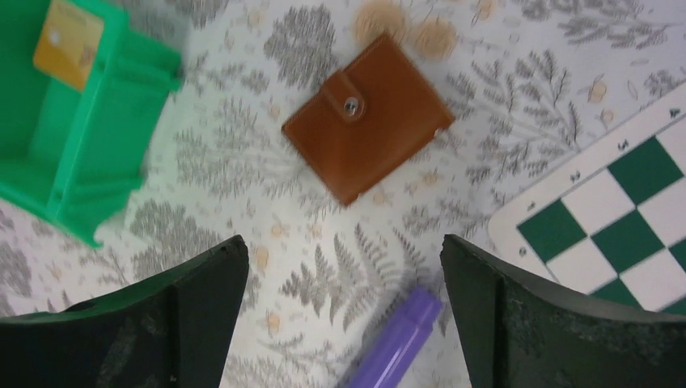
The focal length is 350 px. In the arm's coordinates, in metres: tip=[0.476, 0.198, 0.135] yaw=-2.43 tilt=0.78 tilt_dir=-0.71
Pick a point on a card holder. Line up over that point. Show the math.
Card holder: at (374, 115)
Going straight down, the gripper lands at: (369, 203)
Offset right in the image ≈ 0.006 m
Offset up in the image ≈ 0.066 m
Image right, in the arm's axes = (cos(yaw), sin(yaw)) = (cos(-2.43), sin(-2.43)) = (-0.757, -0.653)
Image up, in the arm's axes = (-sin(yaw), cos(yaw)) = (0.653, -0.757)
Move = offset right * image right + offset up * image up = 0.006 * (-0.757, -0.653) + 0.066 * (0.653, -0.757) = (0.039, -0.054) m
Target = tip + move = (0.476, 0.198) + (0.039, -0.054) = (0.515, 0.144) m
Distance to move = sqrt(0.039^2 + (-0.054)^2) = 0.067 m
Lined up to begin with (within 0.02 m)? 0.067 >= 0.02, so no
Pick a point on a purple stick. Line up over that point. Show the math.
Purple stick: at (384, 365)
Going straight down, the gripper lands at: (369, 203)
Offset right in the image ≈ 0.014 m
Offset up in the image ≈ -0.118 m
Image right, in the arm's axes = (cos(yaw), sin(yaw)) = (cos(-2.43), sin(-2.43)) = (-0.757, -0.653)
Image up, in the arm's axes = (-sin(yaw), cos(yaw)) = (0.653, -0.757)
Move = offset right * image right + offset up * image up = 0.014 * (-0.757, -0.653) + (-0.118) * (0.653, -0.757) = (-0.088, 0.080) m
Target = tip + move = (0.476, 0.198) + (-0.088, 0.080) = (0.388, 0.278) m
Distance to move = sqrt((-0.088)^2 + 0.080^2) = 0.119 m
Lined up to begin with (within 0.02 m)? 0.119 >= 0.02, so no
